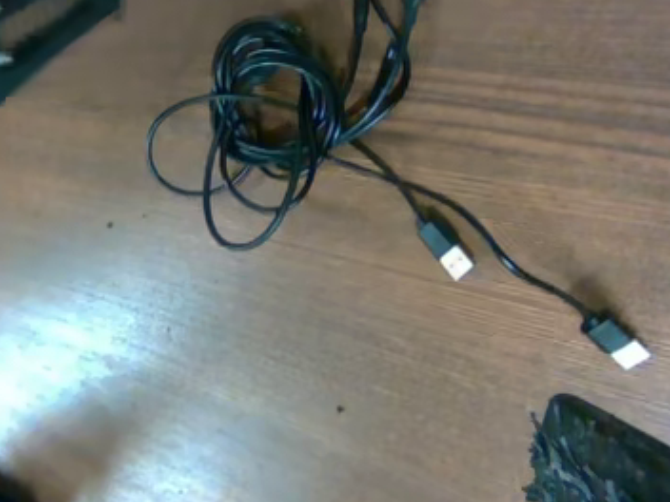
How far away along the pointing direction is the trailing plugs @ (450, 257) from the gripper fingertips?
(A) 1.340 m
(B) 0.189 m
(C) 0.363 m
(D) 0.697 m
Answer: (B)
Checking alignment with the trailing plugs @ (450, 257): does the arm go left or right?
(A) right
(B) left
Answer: (A)
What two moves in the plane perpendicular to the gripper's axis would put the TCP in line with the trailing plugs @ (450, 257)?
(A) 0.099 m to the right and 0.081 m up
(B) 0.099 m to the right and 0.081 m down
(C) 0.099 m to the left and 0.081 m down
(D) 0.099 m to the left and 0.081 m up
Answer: (B)
